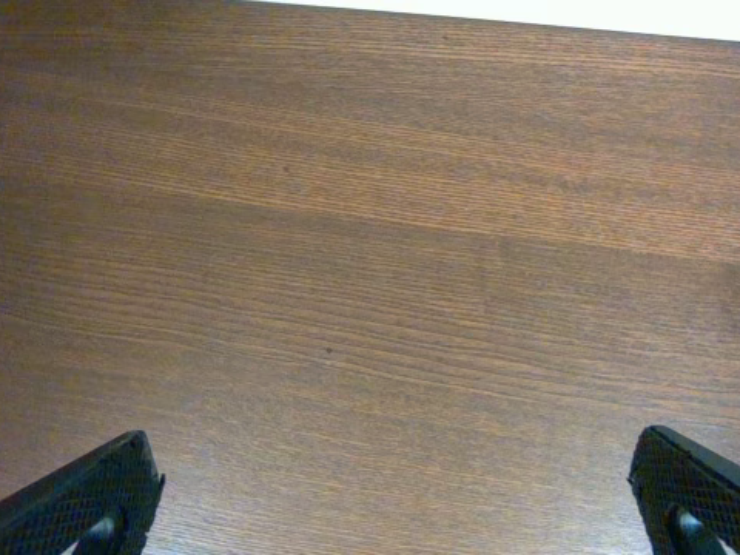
depth from camera for point (258, 94)
A. 0.257 m B. 0.525 m C. 0.367 m
-> C
I need to know: is point (208, 130) nearer the camera than point (655, 441) is?
A. Yes B. No
-> B
Compute the depth of point (91, 56) in camera coordinates.
A. 0.390 m B. 0.219 m
-> A
Tell me the distance from the camera to point (76, 242).
A. 0.674 m B. 0.118 m C. 0.211 m D. 0.377 m
-> D
camera to point (383, 63) distance pls
A. 0.613 m B. 0.355 m C. 0.206 m
-> B
If I'm looking through this camera, how far away is point (159, 376)?
A. 0.179 m B. 0.358 m C. 1.437 m D. 0.717 m
-> B
